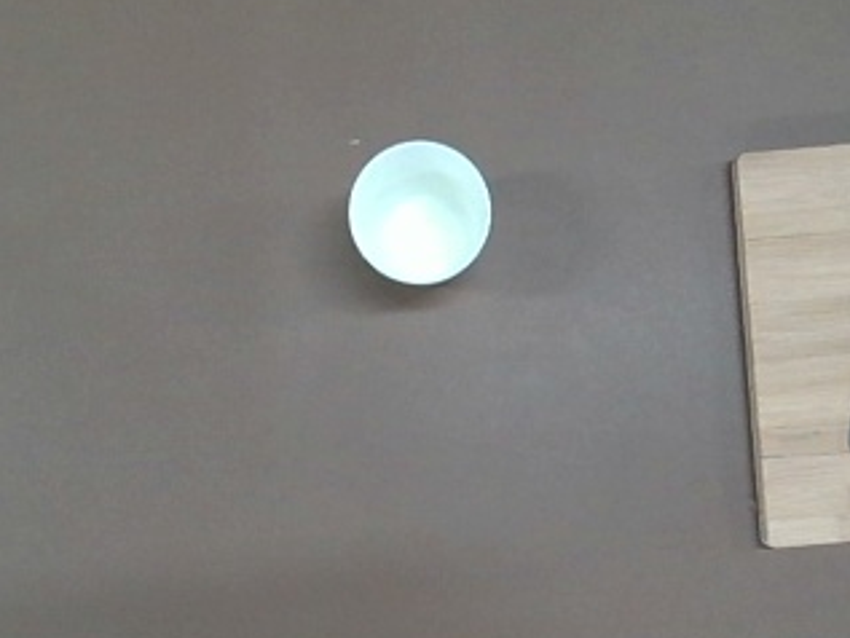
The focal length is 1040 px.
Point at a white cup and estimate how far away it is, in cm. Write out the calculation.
Pixel: (419, 194)
Endpoints: (419, 140), (419, 282)
Size in pixels = 282 - 140 = 142 px
Physical size ≈ 7.9 cm
Depth = focal length * physical size / size in pixels = 1040 * 7.9 / 142 = 57.9 cm
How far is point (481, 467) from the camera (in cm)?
64.1
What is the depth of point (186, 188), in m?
0.637
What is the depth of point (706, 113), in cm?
63.1
